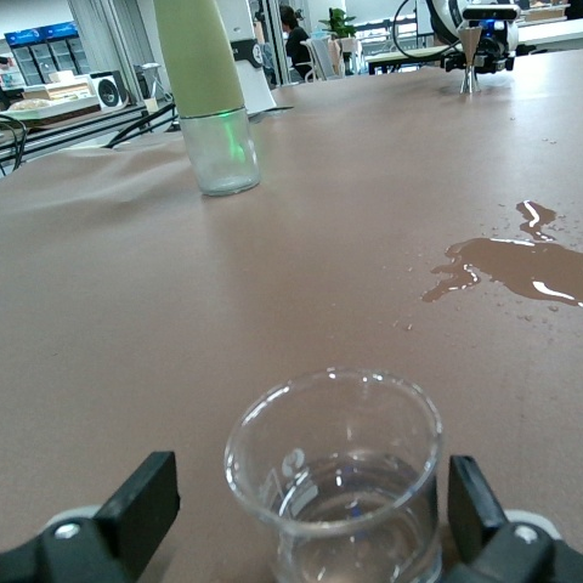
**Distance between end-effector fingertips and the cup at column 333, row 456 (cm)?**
1.3 cm

